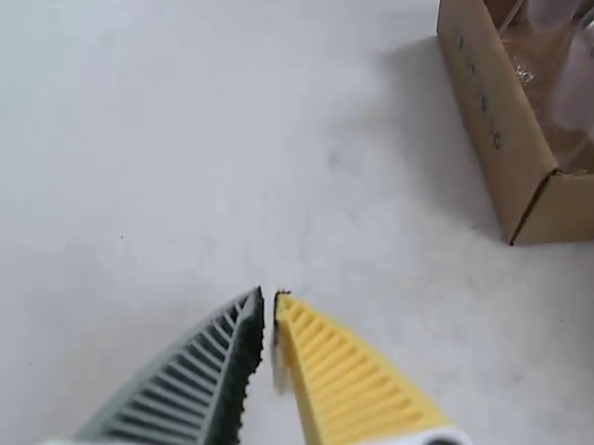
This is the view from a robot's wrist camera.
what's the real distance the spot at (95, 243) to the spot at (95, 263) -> Roughly 11 mm
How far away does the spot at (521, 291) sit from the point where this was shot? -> Roughly 188 mm
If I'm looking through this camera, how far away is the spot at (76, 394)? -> Roughly 184 mm
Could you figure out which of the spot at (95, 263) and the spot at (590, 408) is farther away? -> The spot at (95, 263)
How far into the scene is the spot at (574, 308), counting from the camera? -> Roughly 182 mm
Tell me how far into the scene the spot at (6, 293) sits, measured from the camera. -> Roughly 213 mm
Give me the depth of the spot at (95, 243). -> Roughly 222 mm
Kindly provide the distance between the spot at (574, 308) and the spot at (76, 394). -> Roughly 198 mm
